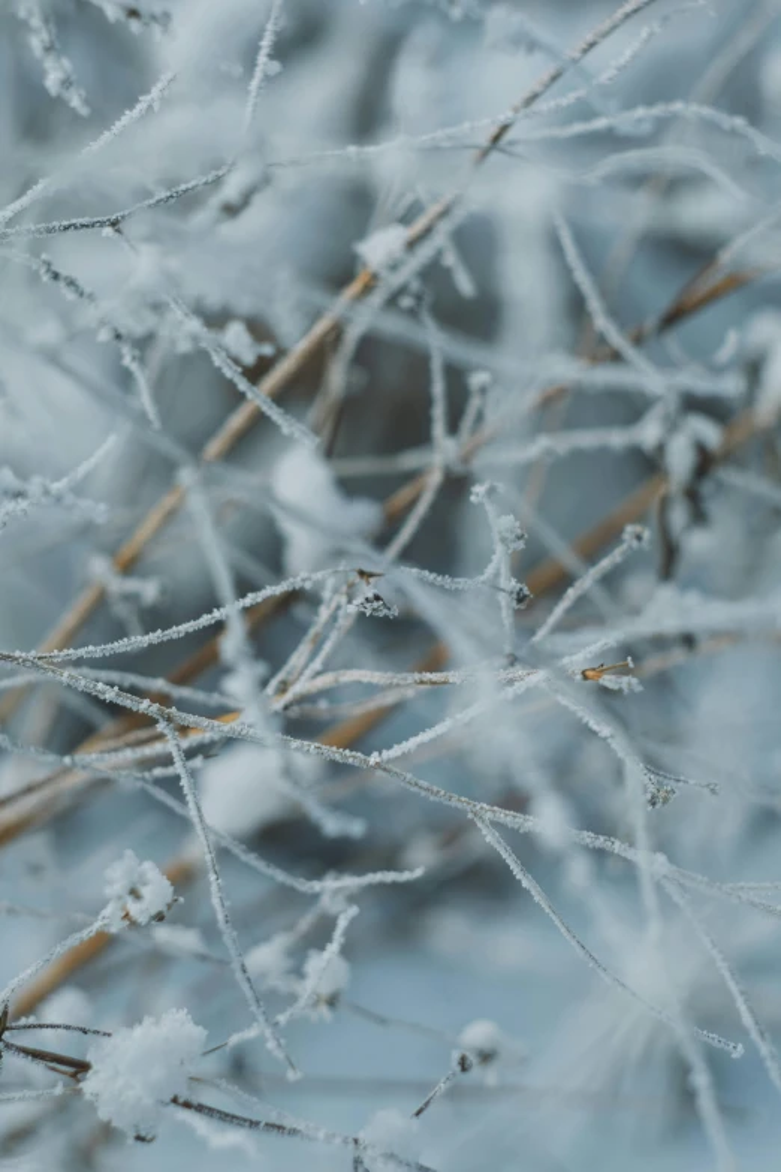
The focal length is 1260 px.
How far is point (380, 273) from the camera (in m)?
0.243
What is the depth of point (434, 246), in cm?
23.7
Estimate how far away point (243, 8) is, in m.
0.251
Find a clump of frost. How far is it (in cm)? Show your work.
Position in the image: (142, 1070)
Edges: (100, 1117), (189, 1015)
Size in pixels = √((189 - 100)² + (1117 - 1015)²) = 135 px
Physical size ≈ 2.0 cm
Depth = focal length × physical size / size in pixels = 1260 × 2.0 / 135 = 18.7 cm
